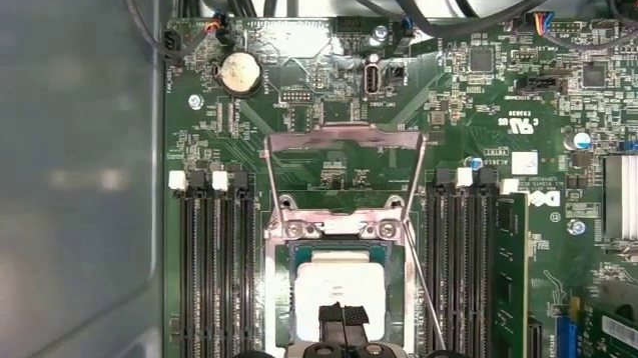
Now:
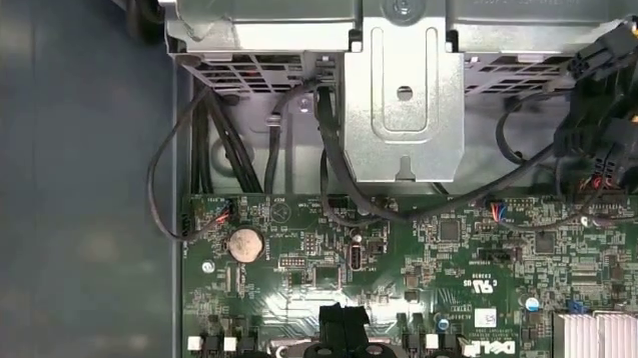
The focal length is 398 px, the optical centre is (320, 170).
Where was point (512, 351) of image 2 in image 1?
[556, 203]
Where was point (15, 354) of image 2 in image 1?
out of view
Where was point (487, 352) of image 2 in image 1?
[527, 204]
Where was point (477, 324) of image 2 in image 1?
[514, 171]
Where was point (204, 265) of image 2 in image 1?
[192, 99]
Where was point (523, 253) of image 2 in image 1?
[568, 87]
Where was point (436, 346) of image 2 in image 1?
[470, 183]
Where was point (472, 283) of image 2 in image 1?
[508, 122]
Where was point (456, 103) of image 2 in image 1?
out of view
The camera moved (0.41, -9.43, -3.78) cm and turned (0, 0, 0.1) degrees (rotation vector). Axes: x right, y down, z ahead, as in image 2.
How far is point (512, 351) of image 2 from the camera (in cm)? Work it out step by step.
In image 1: (556, 203)
Lens distortion: small
Corrected for the turn = (556, 203) rotated by (0, 0, -0.1) degrees = (556, 203)
Shift in y = 203 - 351 = -148 px
Pixels from centre = 203 - 170 = 33 px
Depth = (focal length × move down - pixels from centre × move ahead) / shift = (398 × (-9.43) - 33 × (-3.78)) / (-148) = (-3753.14 - (-124.74)) / (-148) = -3628.4 / (-148) = 24.5 cm
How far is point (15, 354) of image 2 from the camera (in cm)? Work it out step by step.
In image 1: out of view, so can't triangulate
Estimated depth ≈ 10.8 cm
